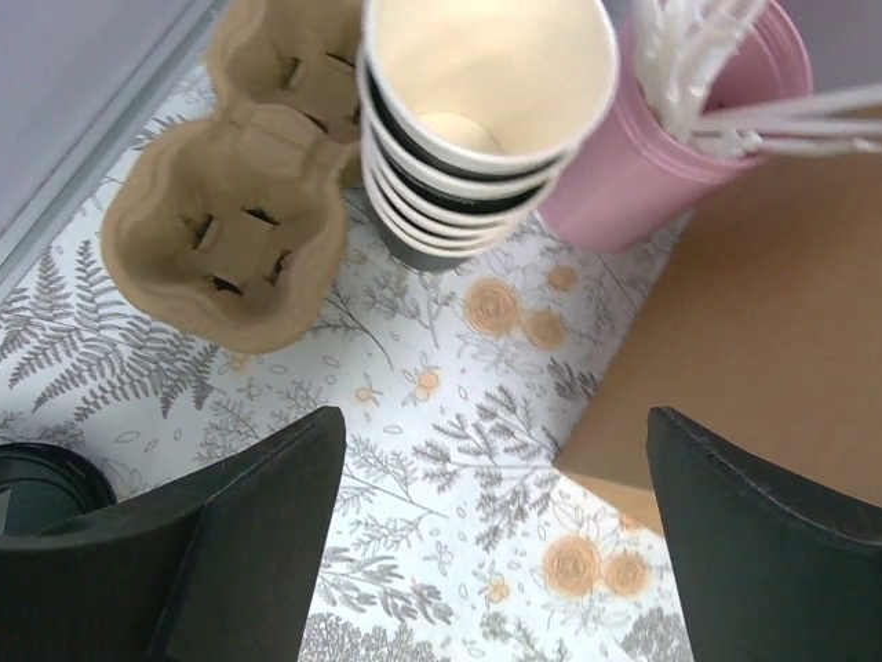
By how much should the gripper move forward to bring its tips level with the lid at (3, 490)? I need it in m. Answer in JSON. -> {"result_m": 0.049}
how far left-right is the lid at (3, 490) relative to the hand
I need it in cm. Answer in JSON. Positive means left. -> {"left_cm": 25.2}
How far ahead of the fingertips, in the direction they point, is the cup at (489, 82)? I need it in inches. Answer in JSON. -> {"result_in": 6.6}
